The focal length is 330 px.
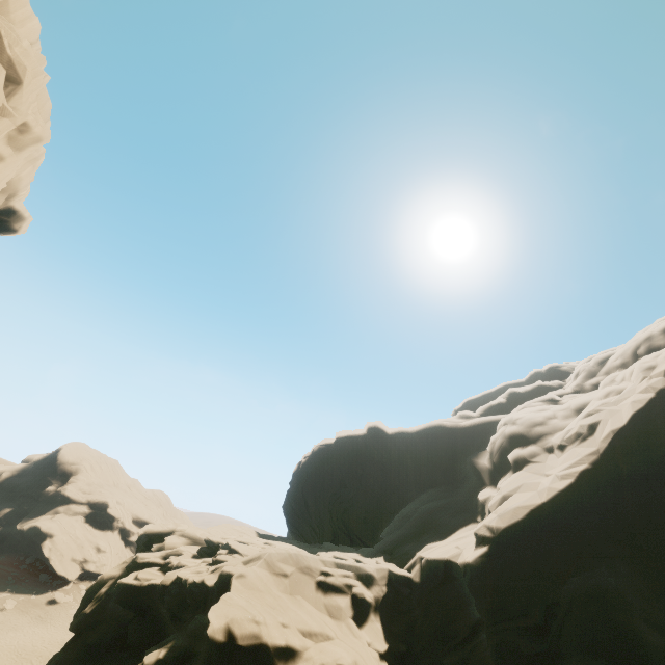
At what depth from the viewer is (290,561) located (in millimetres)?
14617

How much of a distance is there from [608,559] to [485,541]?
4.54 m

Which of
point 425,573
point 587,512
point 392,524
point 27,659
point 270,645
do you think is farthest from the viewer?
point 27,659

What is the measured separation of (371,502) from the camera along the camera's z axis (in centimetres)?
3266

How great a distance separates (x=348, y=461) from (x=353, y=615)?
72.9 ft

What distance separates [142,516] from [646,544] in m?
83.7

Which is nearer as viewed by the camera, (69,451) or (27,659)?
(27,659)

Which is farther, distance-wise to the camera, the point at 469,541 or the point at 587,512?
the point at 469,541

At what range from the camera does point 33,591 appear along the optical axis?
48906 mm

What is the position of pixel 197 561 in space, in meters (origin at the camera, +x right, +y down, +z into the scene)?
(-7.25, 12.35, 17.92)

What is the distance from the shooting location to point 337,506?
33.8 meters

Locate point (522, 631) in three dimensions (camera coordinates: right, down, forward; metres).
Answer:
(6.95, 10.94, 12.18)

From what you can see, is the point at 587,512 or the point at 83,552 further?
the point at 83,552

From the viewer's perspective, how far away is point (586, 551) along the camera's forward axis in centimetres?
1394

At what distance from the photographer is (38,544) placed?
180ft

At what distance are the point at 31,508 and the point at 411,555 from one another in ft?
258

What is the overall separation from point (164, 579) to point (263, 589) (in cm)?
737

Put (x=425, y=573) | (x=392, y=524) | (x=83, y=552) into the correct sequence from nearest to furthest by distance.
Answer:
(x=425, y=573) → (x=392, y=524) → (x=83, y=552)

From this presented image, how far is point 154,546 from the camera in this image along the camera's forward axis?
72.6 ft

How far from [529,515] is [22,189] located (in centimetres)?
4516

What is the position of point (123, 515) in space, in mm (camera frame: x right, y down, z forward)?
(-41677, 36507, 66188)

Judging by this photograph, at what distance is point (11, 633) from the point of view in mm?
40094

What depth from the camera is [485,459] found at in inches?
995
